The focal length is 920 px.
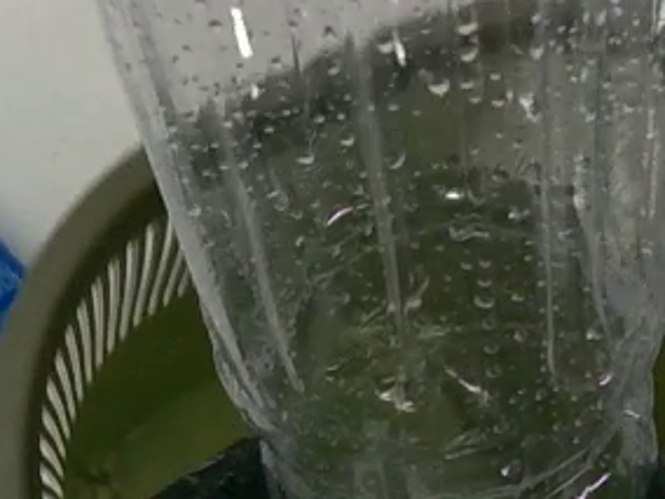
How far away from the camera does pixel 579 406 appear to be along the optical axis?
12.3cm

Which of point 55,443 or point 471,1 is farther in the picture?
point 55,443

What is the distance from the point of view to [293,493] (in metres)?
0.14

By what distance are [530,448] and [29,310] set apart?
0.365 ft

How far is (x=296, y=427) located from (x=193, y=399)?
345mm

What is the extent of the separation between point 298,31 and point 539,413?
0.06 m

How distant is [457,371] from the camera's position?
0.12 meters

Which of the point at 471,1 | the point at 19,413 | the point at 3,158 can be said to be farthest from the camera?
the point at 3,158

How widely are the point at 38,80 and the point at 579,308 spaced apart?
1.478 ft

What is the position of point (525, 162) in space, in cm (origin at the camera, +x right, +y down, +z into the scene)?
(2.2, -1.0, 10.6)

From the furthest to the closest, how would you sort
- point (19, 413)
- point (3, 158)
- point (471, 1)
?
point (3, 158), point (19, 413), point (471, 1)

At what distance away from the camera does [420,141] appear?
0.10 meters

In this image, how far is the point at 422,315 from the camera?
115 mm

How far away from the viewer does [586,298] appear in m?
0.12

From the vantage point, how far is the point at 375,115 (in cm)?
10.4

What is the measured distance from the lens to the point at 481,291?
0.372 feet

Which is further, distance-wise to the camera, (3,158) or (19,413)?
(3,158)

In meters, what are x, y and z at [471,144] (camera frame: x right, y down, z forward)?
(0.016, -0.012, 0.105)

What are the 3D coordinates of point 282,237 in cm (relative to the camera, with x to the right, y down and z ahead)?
(-0.6, -0.1, 11.3)

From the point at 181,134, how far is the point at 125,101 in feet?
1.42

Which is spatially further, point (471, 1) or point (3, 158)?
point (3, 158)

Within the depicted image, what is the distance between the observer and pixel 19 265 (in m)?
0.45

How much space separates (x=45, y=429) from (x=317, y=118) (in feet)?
0.38
